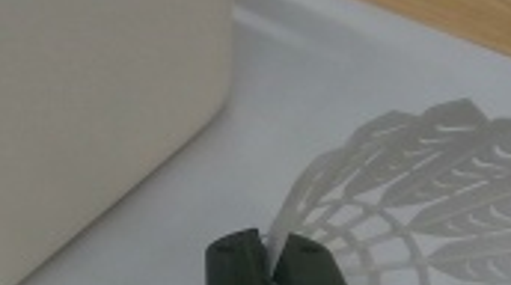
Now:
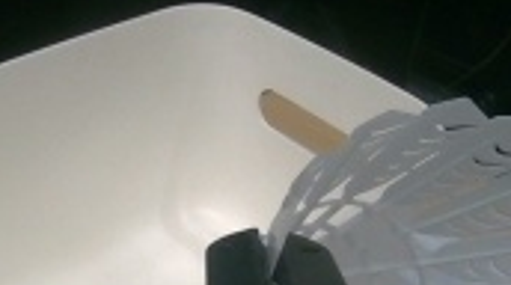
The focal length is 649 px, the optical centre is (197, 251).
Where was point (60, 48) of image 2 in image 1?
out of view
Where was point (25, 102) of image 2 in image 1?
out of view
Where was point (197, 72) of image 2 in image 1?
out of view
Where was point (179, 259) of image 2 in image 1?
hidden
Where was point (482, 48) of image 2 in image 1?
out of view
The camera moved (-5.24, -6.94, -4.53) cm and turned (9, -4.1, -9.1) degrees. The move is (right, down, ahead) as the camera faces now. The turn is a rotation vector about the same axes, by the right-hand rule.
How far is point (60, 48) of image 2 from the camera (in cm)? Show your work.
Match in image 1: out of view, so can't triangulate
Depth: about 33.1 cm
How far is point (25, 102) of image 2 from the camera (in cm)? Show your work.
Match in image 1: out of view, so can't triangulate
Depth: about 33.4 cm
